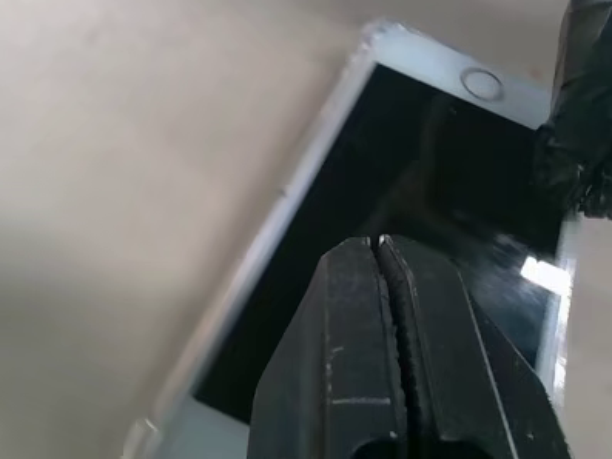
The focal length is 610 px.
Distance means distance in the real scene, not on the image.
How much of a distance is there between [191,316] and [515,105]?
8.5 cm

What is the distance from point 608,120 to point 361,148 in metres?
0.05

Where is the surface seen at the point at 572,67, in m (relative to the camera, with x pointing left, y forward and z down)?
(-0.046, 0.105, -0.028)

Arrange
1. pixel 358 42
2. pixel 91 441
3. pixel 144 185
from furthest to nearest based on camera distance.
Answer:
pixel 358 42 > pixel 144 185 > pixel 91 441

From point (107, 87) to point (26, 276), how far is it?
0.04 meters

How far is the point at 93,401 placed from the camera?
3.53 inches

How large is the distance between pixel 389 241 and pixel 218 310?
3.2 cm

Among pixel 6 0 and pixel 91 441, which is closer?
pixel 91 441

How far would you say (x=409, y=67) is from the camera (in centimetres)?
13.9

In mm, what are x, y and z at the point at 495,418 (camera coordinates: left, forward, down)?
(-18, 58, 18)

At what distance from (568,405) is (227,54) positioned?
9.9 cm

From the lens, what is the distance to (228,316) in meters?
0.10

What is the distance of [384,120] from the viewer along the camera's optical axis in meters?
0.13

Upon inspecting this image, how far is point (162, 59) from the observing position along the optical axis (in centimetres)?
13.2

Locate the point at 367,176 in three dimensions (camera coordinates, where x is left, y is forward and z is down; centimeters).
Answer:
(-1.2, 12.0, -1.0)

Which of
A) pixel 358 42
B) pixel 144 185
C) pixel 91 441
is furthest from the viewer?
pixel 358 42

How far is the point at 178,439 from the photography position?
8.9cm

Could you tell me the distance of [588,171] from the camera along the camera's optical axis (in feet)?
0.35

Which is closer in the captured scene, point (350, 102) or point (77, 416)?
point (77, 416)

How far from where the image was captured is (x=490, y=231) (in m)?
0.12

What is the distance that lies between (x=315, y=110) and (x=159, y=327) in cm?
5.8

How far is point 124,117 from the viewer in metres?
0.12

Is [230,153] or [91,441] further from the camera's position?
[230,153]
